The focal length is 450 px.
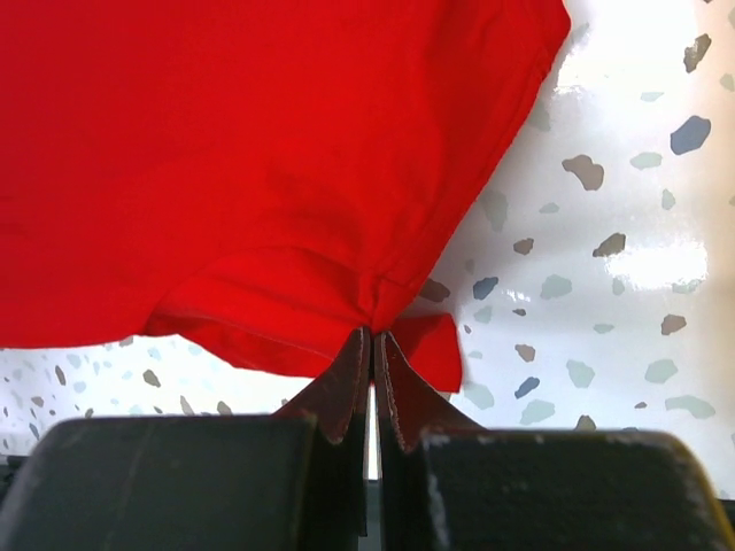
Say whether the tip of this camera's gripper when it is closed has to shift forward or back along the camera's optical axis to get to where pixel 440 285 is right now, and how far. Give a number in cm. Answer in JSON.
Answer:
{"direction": "forward", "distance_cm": 9.5}

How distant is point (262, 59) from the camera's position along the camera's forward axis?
0.23m

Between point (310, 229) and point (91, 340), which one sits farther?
point (91, 340)

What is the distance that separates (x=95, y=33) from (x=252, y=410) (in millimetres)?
254

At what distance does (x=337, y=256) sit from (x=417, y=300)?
0.05m

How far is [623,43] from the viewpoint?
18.4 cm

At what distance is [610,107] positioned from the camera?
0.19m

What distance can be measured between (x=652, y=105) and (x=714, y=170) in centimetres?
3.7

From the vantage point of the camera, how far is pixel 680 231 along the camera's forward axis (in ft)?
0.63

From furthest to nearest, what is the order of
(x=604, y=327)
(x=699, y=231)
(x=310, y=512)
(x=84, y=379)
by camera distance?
(x=84, y=379) > (x=604, y=327) > (x=699, y=231) > (x=310, y=512)

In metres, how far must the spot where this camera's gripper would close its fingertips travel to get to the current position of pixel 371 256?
0.09

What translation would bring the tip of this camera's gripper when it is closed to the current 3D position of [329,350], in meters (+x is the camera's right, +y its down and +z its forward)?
(-0.022, 0.015, 0.071)

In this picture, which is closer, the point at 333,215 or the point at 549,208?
the point at 549,208

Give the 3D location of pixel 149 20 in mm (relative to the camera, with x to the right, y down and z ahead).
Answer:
(-122, -142, 240)

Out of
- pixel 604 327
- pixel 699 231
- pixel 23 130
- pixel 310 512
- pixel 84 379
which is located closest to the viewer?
pixel 310 512

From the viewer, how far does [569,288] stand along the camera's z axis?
21.8 centimetres

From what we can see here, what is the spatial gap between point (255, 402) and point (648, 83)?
0.975 feet

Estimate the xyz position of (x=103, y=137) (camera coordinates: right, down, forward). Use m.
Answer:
(-0.161, -0.086, 0.264)

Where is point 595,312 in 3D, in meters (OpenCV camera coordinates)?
(0.105, 0.014, 0.216)

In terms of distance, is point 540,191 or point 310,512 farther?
point 540,191

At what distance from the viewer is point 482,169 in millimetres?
211

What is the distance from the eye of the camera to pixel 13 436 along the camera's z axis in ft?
1.62

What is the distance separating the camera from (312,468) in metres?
0.04

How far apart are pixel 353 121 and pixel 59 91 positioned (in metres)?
0.18

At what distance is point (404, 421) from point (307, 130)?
0.20 m

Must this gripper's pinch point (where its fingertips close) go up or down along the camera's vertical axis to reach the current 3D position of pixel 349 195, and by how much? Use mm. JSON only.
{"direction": "up", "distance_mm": 63}

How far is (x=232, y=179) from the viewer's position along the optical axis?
253 mm
